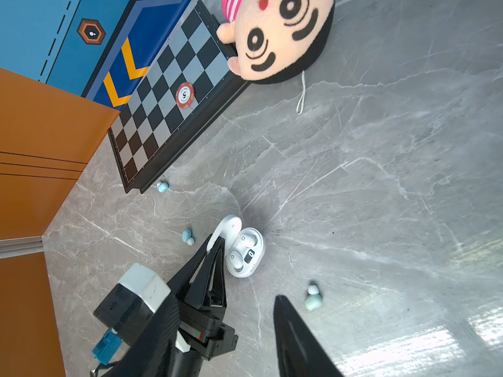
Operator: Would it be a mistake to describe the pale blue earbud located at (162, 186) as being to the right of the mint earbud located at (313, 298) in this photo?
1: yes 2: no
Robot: 1
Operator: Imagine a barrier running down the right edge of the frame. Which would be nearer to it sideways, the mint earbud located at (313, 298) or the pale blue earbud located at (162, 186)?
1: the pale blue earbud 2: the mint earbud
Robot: 2
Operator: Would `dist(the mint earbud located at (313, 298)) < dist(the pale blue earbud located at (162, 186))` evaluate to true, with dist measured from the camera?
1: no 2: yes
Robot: 2
